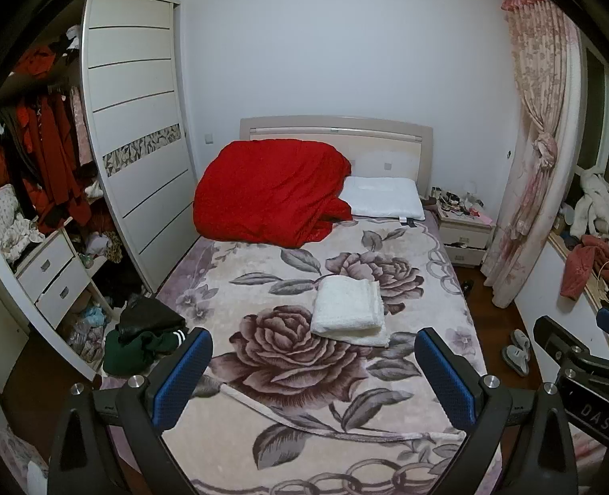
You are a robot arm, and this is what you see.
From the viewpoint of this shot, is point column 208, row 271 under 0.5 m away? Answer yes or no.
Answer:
No
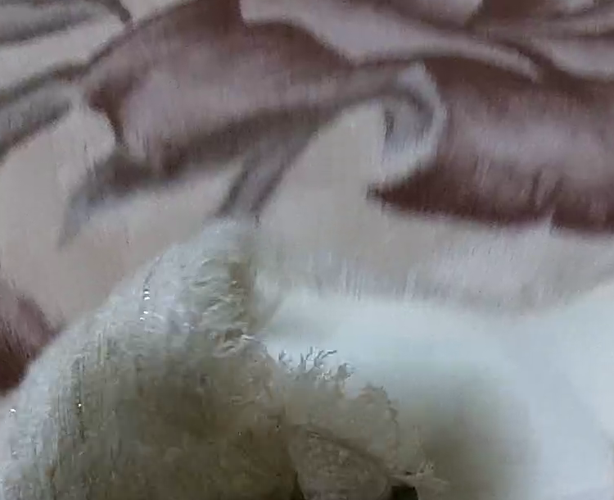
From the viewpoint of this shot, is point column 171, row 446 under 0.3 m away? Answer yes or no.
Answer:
Yes
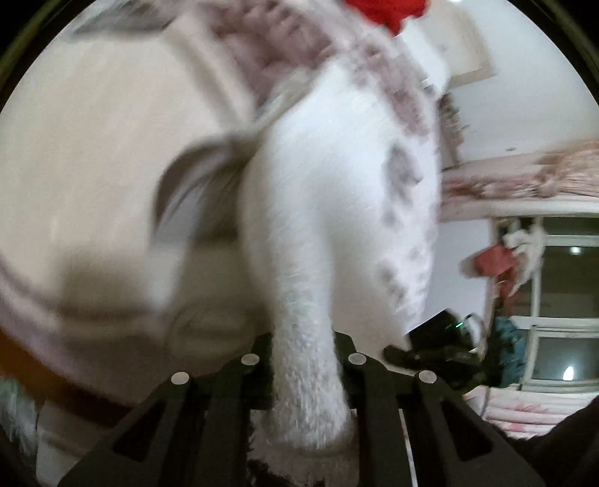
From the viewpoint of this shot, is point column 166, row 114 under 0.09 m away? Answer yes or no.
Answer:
No
